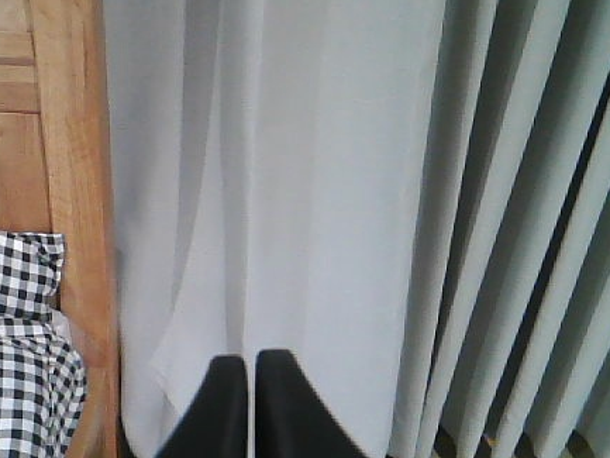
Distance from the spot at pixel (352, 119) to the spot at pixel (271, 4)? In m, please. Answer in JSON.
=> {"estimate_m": 0.180}
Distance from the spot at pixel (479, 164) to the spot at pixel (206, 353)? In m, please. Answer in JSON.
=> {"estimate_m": 0.481}
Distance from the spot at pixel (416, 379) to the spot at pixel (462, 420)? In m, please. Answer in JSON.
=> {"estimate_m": 0.174}
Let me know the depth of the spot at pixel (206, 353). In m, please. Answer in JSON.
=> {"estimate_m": 0.977}
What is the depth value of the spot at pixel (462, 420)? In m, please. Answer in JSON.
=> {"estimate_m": 1.307}
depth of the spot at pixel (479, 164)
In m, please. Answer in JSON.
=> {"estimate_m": 1.044}
